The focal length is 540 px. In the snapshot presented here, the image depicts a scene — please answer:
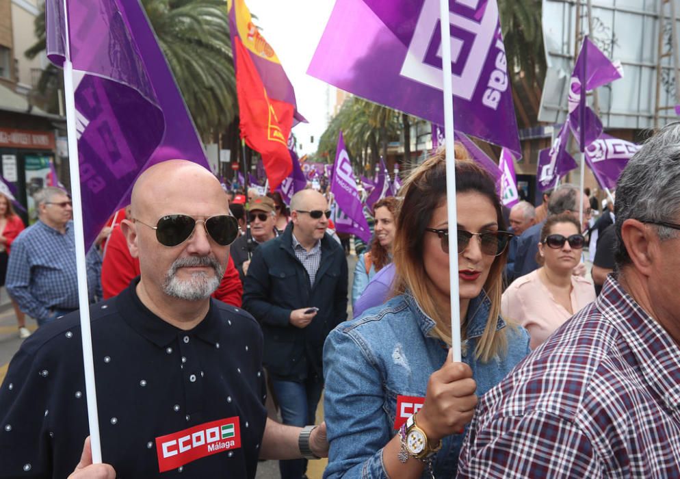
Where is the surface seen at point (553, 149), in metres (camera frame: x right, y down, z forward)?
(3.33, -1.40, 8.43)

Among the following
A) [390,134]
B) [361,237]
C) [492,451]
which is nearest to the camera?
[492,451]

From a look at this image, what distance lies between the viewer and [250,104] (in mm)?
5465

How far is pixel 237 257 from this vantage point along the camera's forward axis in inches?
212

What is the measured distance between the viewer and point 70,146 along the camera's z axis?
5.11 feet

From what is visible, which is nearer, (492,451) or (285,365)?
(492,451)

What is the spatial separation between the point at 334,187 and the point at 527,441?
6219 millimetres

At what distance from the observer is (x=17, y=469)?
162 cm

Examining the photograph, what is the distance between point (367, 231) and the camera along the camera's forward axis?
6.90 meters

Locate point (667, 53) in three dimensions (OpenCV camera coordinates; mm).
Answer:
(12706, -7209, 21016)

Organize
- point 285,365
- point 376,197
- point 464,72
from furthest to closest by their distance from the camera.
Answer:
point 376,197 > point 285,365 > point 464,72

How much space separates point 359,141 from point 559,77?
23.6 meters

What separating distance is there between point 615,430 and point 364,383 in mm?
696

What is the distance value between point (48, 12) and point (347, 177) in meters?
5.78

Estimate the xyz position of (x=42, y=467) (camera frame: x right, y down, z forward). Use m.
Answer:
(-0.89, 0.68, 1.63)

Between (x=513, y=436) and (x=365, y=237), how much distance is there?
19.4 ft

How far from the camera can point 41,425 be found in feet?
5.36

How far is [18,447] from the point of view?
63.7 inches

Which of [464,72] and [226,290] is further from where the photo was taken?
[226,290]

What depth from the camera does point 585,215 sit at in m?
6.02

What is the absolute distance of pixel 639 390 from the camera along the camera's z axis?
1.08m

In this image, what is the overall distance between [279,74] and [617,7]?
21.5 m

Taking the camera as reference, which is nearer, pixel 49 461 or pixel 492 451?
pixel 492 451
